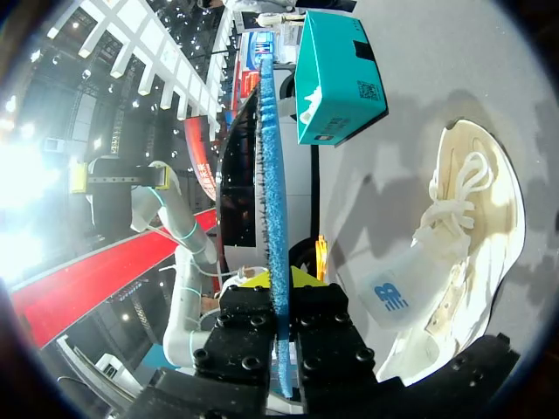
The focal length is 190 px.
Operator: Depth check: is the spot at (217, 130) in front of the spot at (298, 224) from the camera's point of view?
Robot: nope
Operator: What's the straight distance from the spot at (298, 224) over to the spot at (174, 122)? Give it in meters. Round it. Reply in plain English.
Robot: Around 6.1 m.
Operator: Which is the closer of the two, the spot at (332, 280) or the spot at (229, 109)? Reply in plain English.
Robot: That would be the spot at (332, 280).
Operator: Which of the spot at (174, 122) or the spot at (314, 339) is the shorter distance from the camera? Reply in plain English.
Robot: The spot at (314, 339) is closest.
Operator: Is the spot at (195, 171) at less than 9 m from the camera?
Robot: yep
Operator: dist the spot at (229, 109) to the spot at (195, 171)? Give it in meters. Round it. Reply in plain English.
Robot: 2.8 m or so.
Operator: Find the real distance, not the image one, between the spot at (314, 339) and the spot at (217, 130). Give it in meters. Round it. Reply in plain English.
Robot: I'd say 7.3 m.
